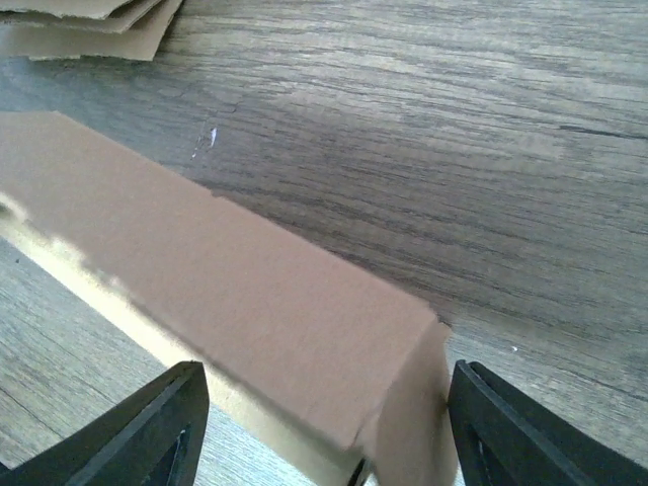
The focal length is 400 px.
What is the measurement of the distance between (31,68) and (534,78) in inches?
14.60

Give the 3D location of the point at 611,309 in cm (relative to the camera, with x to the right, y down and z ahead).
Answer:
(12.0, 2.8, 16.2)

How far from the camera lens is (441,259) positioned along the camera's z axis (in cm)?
18.9

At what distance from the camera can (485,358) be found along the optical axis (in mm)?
177

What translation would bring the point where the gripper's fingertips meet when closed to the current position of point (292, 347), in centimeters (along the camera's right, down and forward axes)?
(-1.0, -0.7, 1.0)

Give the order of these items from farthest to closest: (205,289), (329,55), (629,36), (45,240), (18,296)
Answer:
(18,296) > (329,55) > (629,36) > (45,240) > (205,289)

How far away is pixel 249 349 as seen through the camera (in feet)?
0.345

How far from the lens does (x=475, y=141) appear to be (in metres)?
0.190

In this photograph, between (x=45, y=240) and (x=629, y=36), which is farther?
(x=629, y=36)

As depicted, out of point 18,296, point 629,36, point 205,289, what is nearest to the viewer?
point 205,289

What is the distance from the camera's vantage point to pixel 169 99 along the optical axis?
263mm

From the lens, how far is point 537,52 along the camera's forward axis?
0.185 metres

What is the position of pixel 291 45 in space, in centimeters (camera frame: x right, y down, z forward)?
(-1.8, -11.8, 23.4)

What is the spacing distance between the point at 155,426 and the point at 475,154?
174 mm

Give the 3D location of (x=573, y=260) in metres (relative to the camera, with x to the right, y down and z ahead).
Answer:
(0.109, 0.008, 0.169)

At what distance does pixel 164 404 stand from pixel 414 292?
13.9 cm

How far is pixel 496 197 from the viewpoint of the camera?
18.3 centimetres

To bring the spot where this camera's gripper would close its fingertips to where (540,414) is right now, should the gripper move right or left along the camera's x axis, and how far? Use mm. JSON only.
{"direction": "right", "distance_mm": 36}

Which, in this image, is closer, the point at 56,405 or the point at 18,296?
the point at 56,405

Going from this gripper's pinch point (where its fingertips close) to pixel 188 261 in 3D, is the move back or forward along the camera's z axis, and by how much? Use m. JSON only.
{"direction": "forward", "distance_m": 0.035}

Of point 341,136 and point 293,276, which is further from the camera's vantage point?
point 341,136

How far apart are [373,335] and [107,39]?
273 millimetres

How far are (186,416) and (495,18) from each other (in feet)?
0.711

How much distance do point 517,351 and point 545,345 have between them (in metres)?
0.011

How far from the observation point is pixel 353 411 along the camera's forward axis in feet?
0.297

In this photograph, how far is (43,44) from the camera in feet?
0.937

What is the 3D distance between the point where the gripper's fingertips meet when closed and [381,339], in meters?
0.021
